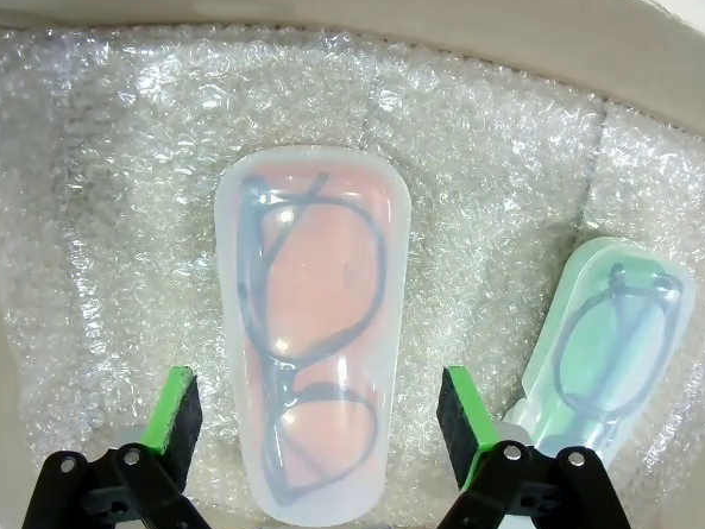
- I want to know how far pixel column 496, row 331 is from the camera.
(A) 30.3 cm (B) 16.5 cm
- (B)
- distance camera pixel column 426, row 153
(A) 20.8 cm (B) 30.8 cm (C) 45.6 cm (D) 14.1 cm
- (D)
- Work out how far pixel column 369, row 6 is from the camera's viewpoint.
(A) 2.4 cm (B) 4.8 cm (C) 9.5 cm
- (C)
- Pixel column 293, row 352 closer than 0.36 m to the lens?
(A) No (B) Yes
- (B)
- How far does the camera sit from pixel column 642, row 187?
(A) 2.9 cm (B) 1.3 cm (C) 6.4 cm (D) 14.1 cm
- (D)
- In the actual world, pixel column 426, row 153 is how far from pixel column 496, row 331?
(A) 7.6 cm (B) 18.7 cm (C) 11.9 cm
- (A)
